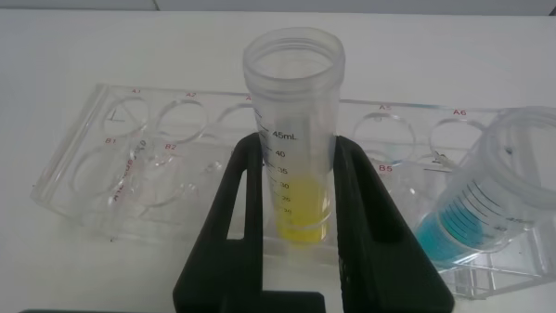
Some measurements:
> For the spot at (433, 149) and the spot at (101, 64), which is farther from the camera?
spot at (101, 64)
> does the spot at (439, 10) sit further than 20 cm away from the lens
Reply YES or NO.
YES.
> In this picture, how far from the camera is the spot at (127, 181)? (Unit: cm) Roughly is fine. Digits only.
24
> Find the depth of the spot at (554, 296). (Unit: cm) Roughly is fine. Digits only.
17
> In this image, is the spot at (123, 117) over 40 cm away from the camera? Reply YES or NO.
NO.
